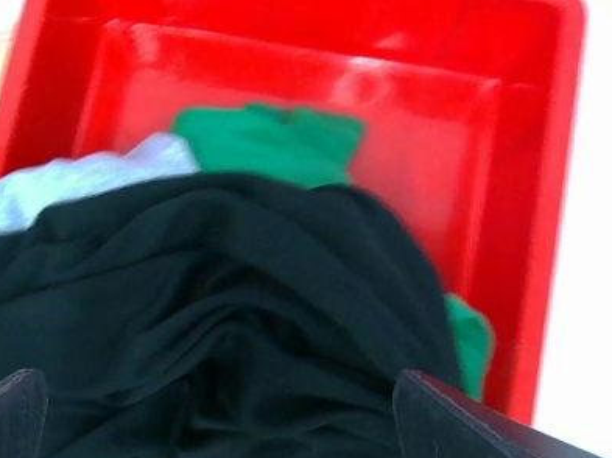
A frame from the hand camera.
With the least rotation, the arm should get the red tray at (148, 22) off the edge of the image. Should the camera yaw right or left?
Right.

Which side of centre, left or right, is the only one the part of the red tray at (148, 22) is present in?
Left.

